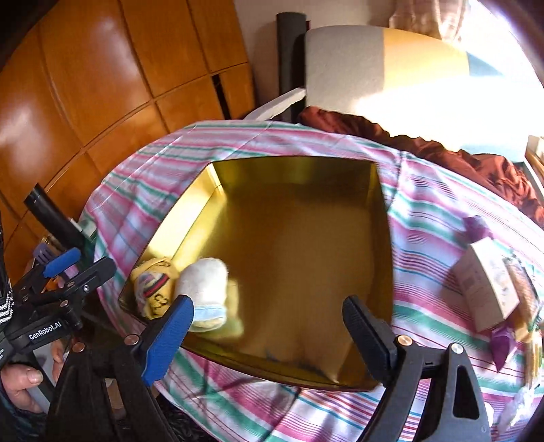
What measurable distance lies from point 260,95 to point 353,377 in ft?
5.022

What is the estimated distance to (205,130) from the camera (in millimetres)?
609

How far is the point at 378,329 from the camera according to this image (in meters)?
0.075

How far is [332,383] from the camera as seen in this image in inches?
5.88

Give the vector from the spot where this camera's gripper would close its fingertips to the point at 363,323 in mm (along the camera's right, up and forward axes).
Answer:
(43, -3, -46)

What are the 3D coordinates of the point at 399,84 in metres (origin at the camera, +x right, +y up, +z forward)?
(0.532, 0.617, 0.543)

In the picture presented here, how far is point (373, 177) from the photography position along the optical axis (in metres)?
0.258

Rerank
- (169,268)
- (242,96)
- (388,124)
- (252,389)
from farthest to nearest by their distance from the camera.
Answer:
(242,96), (388,124), (169,268), (252,389)

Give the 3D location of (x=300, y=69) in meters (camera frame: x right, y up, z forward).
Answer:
(0.167, 0.845, 0.788)

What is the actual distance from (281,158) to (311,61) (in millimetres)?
807

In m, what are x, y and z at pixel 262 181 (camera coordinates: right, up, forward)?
(-0.009, 0.095, 0.344)

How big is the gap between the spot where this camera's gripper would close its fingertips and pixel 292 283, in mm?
102

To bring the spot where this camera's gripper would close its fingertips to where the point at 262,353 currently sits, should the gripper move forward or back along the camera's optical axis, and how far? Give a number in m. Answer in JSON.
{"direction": "forward", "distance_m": 0.054}

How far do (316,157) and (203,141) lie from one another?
406 mm

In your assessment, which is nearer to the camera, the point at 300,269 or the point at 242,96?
the point at 300,269

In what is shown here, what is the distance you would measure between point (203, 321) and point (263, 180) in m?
0.247

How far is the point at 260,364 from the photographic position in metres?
0.176

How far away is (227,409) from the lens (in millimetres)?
148

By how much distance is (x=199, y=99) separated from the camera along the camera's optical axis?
889 millimetres

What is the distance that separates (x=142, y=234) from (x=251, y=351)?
0.934 feet

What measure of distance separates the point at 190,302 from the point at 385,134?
0.527m

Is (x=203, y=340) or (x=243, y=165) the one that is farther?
(x=243, y=165)

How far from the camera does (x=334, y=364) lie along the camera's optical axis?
163mm

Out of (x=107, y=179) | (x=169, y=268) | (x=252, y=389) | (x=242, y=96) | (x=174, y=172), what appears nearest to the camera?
(x=252, y=389)

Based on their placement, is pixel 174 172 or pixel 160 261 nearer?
pixel 160 261

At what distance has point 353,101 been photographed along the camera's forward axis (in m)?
0.721

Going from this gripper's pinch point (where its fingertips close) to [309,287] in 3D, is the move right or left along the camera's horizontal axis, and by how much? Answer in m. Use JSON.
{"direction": "right", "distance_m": 0.045}
